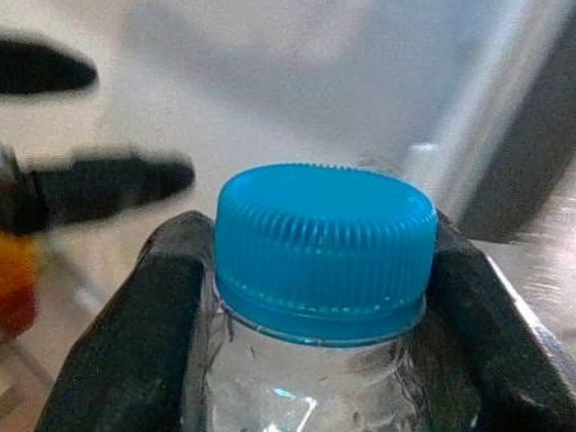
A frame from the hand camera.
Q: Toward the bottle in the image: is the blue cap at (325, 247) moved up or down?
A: down
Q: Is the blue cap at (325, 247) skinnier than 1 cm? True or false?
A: false
